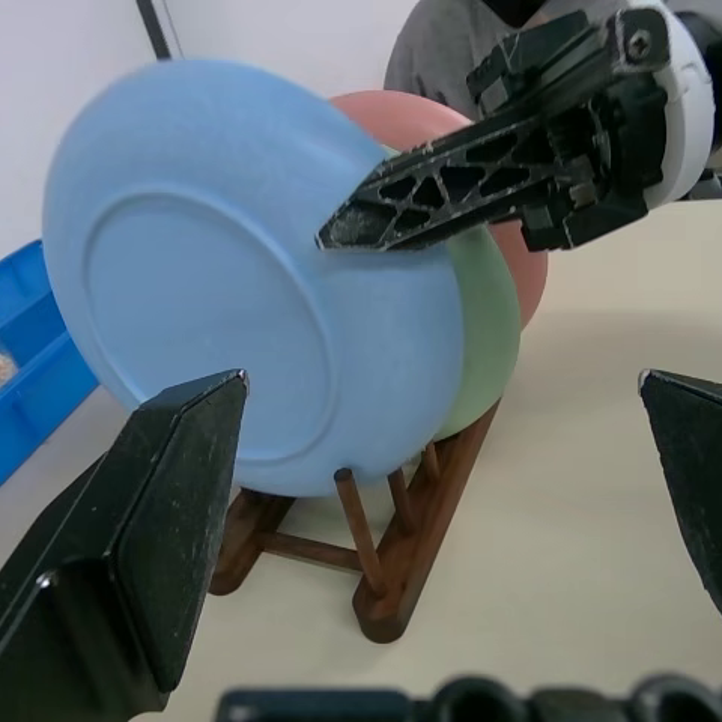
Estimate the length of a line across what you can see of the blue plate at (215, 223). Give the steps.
Physical span ≈ 17.0 cm
Endpoints: (125, 80), (375, 479)
Apparent span = √((375 - 125)² + (479 - 80)²) = 471 px
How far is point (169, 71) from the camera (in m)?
0.186
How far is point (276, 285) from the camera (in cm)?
19.7
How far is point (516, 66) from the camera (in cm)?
17.5
